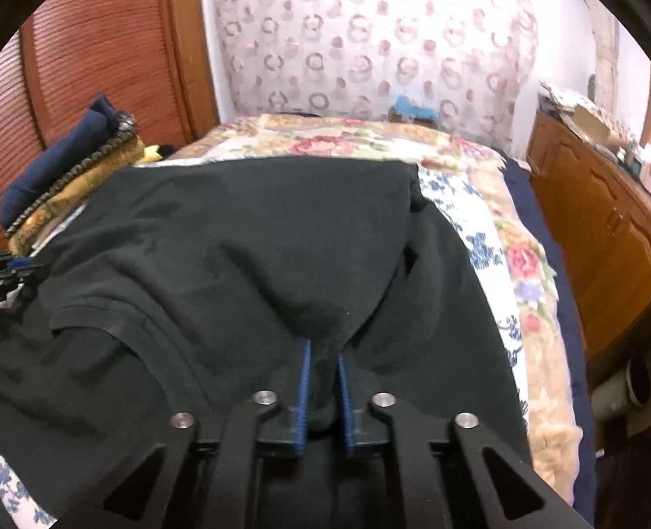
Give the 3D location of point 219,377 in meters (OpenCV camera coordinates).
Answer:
(-0.054, 0.057, 0.121)

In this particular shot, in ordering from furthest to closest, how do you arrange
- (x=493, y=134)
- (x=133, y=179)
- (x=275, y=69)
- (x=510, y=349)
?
1. (x=275, y=69)
2. (x=493, y=134)
3. (x=133, y=179)
4. (x=510, y=349)

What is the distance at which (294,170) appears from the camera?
0.747ft

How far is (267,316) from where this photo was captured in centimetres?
13.8

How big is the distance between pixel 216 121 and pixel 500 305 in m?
2.452

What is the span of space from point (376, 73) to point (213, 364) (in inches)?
78.76

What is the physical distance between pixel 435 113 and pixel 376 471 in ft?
6.484

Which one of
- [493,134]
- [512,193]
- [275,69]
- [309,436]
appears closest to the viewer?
[309,436]

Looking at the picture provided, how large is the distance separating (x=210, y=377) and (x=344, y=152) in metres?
0.972

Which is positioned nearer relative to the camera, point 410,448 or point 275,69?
point 410,448

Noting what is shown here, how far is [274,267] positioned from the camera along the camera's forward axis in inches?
5.81

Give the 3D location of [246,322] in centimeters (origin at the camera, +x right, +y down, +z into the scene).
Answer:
(-4.1, 3.0, 13.5)

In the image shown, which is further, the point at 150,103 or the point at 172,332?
the point at 150,103

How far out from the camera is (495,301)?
15.5 cm

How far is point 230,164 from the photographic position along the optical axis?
0.249m

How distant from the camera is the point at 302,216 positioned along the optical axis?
7.11 inches

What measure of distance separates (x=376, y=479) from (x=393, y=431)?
0.152ft

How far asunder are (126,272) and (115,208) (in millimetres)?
135

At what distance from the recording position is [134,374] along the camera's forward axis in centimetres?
12.1

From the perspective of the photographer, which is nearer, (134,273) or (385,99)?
(134,273)

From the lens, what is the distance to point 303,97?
1.771 meters

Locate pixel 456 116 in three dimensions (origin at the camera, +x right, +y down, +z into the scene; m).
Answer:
(0.913, -1.037, 1.521)

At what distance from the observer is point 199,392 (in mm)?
115
